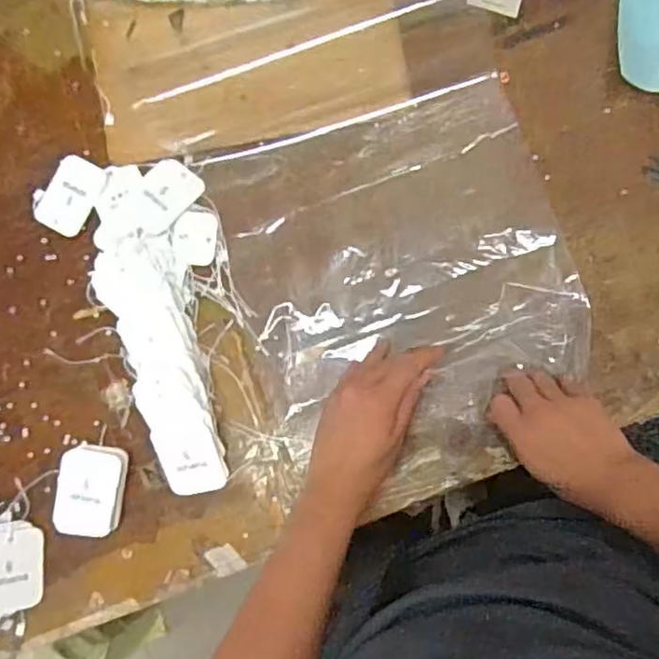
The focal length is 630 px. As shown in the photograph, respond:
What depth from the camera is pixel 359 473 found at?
1.545ft

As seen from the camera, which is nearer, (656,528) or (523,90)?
(656,528)

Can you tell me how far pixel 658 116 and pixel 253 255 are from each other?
0.399 metres

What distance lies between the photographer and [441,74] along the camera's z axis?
587 mm

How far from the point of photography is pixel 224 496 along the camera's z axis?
58.9cm

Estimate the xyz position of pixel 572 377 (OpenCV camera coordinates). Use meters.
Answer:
(0.210, 0.041, 0.509)

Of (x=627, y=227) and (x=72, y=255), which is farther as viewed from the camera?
(x=72, y=255)

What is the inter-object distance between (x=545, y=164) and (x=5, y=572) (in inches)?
23.62

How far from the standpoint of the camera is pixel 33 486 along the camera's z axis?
0.619 meters

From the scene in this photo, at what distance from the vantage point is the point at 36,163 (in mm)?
649

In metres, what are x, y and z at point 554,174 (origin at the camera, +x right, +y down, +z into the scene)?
(0.211, -0.145, 0.564)

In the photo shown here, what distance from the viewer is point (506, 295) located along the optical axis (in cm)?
55.2

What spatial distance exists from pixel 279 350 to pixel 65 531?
23.8 centimetres

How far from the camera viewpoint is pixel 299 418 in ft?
1.907

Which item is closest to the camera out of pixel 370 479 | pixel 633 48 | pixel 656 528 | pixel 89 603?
pixel 656 528

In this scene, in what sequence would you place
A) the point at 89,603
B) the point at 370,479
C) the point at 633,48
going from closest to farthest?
the point at 370,479, the point at 633,48, the point at 89,603

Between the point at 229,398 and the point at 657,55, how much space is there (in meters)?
0.504

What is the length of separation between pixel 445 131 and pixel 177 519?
432 mm

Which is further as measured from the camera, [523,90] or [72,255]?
[72,255]

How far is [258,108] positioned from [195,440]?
31.1 cm

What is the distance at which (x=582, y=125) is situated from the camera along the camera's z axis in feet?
1.844

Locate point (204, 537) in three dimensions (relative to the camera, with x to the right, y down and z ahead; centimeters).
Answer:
(-10.8, 19.0, 59.0)

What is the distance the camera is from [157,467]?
1.957 feet
